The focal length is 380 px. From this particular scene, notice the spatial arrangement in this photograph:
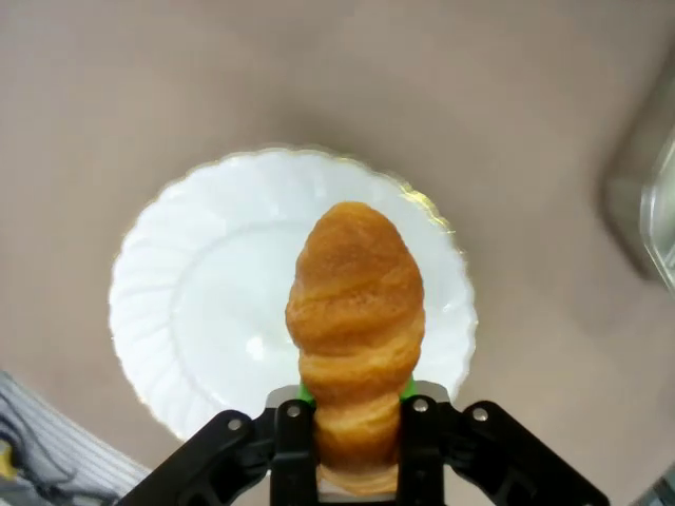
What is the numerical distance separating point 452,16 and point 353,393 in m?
0.18

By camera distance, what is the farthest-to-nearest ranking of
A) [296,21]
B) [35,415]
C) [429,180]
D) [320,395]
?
[35,415] > [429,180] > [296,21] > [320,395]

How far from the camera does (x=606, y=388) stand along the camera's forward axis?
258 mm

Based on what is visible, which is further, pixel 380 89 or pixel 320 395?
pixel 380 89

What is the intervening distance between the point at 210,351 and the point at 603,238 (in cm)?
26.6

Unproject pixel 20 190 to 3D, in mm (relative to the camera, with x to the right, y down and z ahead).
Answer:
(-212, -47, 188)

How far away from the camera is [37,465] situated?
18.39 inches

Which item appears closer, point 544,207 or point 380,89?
point 380,89

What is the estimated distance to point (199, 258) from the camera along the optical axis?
0.20 metres

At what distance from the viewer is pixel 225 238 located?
0.642 ft

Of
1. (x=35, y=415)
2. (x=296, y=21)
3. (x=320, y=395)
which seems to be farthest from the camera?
(x=35, y=415)

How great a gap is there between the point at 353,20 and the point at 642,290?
0.28m

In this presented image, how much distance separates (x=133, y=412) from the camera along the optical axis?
250 mm

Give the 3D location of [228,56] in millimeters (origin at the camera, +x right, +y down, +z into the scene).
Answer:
(-56, -104, 170)

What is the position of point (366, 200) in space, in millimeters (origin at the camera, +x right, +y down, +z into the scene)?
(14, -30, 187)

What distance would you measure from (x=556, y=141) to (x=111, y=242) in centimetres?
27.1

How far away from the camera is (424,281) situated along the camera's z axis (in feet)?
0.67

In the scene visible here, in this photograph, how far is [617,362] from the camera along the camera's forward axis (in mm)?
249

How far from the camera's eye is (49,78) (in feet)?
0.54

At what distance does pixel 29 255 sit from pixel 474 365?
12.54 inches

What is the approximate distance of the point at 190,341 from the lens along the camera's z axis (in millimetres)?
218

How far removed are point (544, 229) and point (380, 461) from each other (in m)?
0.17

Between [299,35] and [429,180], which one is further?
[429,180]
